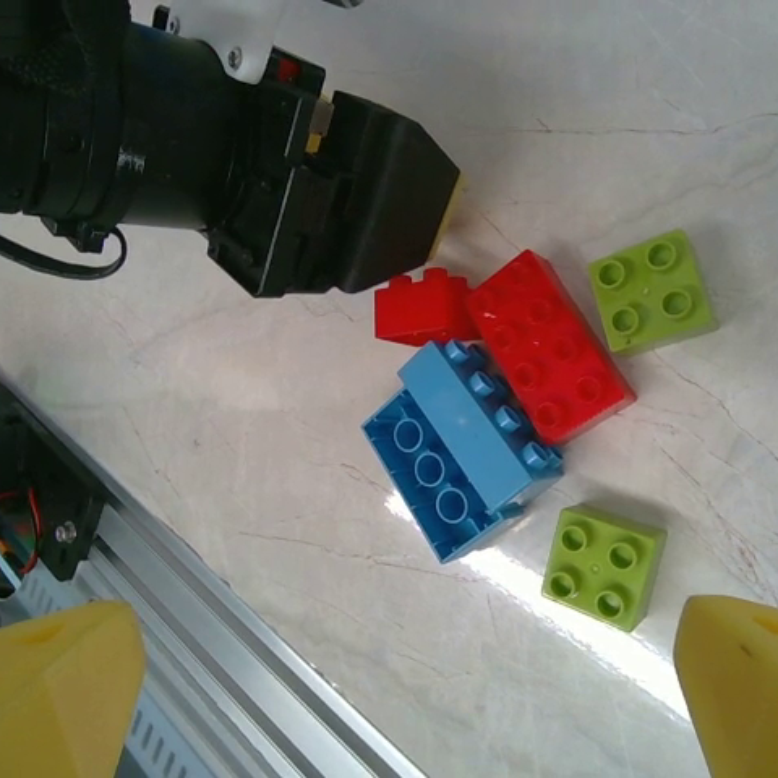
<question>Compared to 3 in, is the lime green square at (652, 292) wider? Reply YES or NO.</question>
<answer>NO</answer>
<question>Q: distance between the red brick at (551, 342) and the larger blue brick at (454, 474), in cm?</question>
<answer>~6.1 cm</answer>
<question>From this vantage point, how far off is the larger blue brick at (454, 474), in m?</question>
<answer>~0.239 m</answer>
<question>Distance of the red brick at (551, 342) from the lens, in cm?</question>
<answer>~21.7 cm</answer>
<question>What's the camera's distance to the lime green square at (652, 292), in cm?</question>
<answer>~20.3 cm</answer>
